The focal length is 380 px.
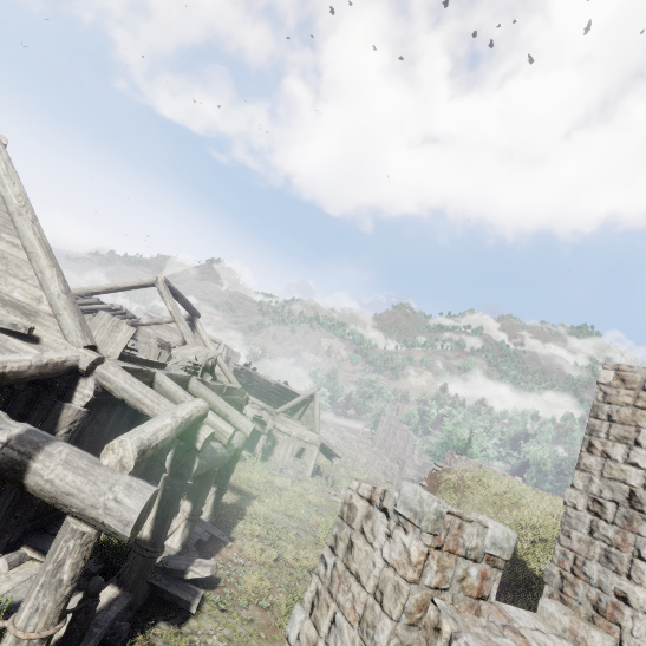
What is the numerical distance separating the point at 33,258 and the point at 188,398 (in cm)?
422

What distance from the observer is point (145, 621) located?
6.18m

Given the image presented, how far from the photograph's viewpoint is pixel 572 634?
561cm

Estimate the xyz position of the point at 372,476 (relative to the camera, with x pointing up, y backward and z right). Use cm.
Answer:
(-1560, -3896, 506)

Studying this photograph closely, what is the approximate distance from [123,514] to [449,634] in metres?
3.45

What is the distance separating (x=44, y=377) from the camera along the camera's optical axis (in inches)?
239

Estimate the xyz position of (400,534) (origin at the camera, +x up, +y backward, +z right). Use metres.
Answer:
(-2.06, -3.75, 0.76)

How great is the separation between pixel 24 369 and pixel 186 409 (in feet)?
7.64

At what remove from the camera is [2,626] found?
3.93 meters

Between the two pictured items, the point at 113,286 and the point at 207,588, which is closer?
the point at 207,588

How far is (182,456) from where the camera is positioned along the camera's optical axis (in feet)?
22.1

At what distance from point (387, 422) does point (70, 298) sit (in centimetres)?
6782

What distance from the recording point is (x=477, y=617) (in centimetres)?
388

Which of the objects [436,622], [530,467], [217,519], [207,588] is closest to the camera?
[436,622]

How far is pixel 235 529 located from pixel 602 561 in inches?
330

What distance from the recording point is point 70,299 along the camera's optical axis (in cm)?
720

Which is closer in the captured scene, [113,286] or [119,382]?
[119,382]

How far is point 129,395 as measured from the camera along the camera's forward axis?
22.3 ft

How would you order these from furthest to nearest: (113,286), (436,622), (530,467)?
(530,467)
(113,286)
(436,622)

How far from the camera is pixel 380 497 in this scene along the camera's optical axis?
4.17m

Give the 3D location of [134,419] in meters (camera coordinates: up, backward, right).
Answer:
(-2.22, -8.80, -4.33)

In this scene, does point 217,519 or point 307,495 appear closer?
point 217,519

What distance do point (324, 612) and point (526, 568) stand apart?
9898mm
